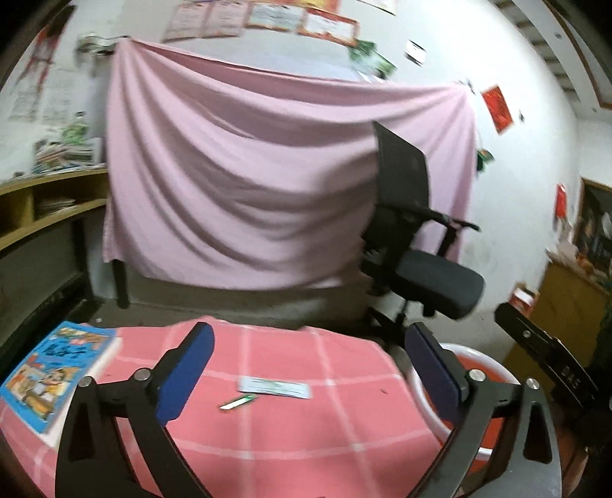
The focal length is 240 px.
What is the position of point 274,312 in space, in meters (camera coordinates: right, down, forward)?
(-0.170, 0.279, 1.179)

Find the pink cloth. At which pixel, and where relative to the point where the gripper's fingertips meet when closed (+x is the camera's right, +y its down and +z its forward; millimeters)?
[306,441], offset (0, 142, 47)

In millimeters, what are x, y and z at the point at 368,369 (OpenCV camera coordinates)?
(86, 155, 296)

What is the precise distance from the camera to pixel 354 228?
3.391 ft

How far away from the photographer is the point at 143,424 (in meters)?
0.039

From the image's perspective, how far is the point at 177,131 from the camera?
71.6cm

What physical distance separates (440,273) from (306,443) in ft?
2.416

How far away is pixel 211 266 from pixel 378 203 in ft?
2.299

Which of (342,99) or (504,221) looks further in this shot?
(504,221)

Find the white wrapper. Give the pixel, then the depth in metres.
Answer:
(274, 388), 0.236 metres

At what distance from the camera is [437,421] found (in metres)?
0.209

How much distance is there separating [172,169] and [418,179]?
1044 millimetres

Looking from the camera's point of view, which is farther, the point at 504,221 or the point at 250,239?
the point at 504,221

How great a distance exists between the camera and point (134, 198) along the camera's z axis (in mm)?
739

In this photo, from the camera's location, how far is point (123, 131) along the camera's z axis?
634 millimetres

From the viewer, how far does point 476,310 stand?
1.573 m

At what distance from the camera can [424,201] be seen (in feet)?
3.164

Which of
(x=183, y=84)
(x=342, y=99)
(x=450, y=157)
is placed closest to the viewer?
(x=183, y=84)

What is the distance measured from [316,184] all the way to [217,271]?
0.550 meters
